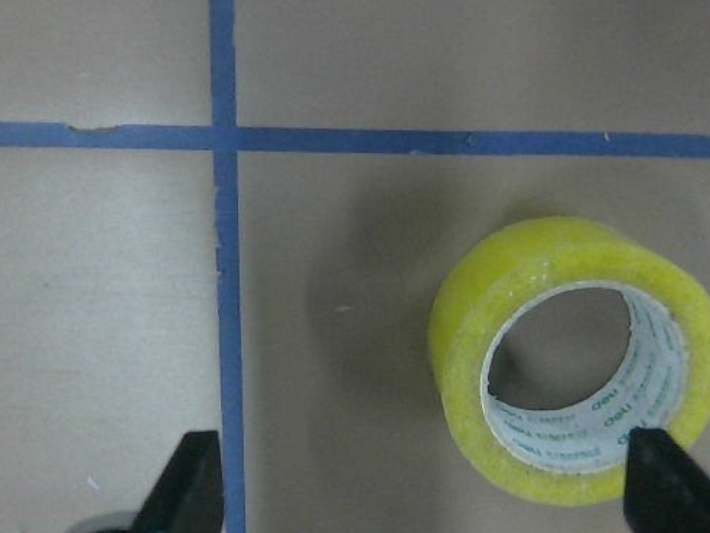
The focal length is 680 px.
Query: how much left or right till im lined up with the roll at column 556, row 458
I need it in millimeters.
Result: right: 62mm
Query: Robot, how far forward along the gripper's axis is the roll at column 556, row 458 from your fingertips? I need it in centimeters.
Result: ~11.3cm
